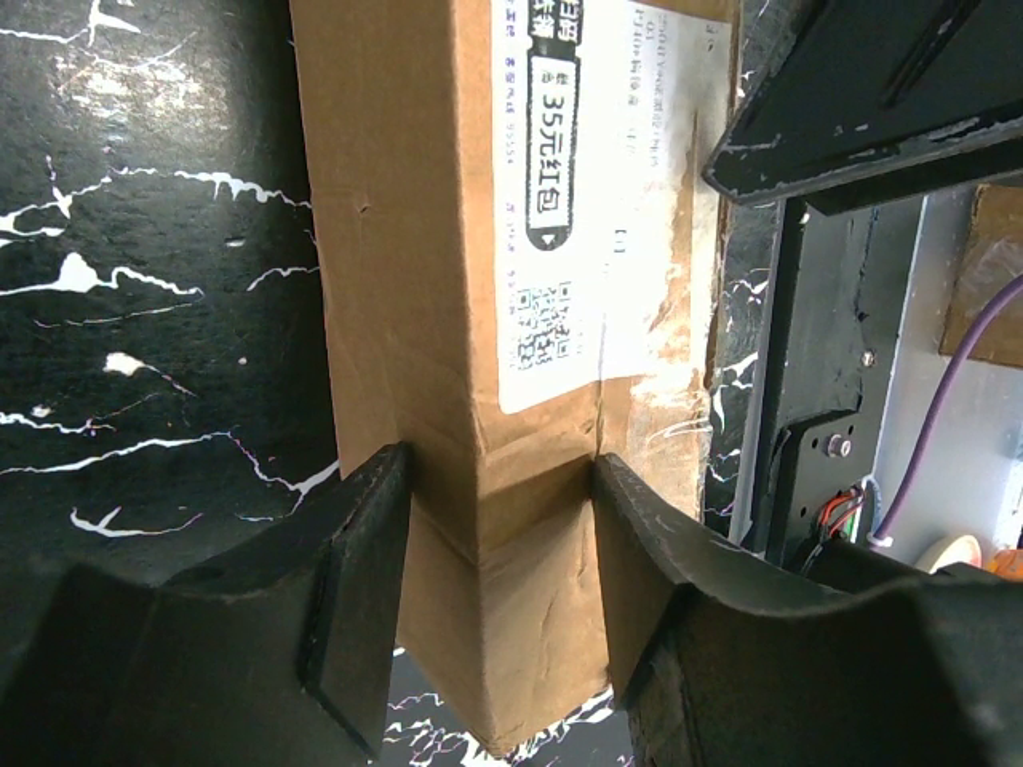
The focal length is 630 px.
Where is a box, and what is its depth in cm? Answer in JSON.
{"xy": [517, 214], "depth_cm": 11.0}
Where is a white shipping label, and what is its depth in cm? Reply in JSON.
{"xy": [605, 83], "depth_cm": 11.4}
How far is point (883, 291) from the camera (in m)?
0.35
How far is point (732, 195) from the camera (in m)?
0.13
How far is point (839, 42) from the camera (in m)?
0.11
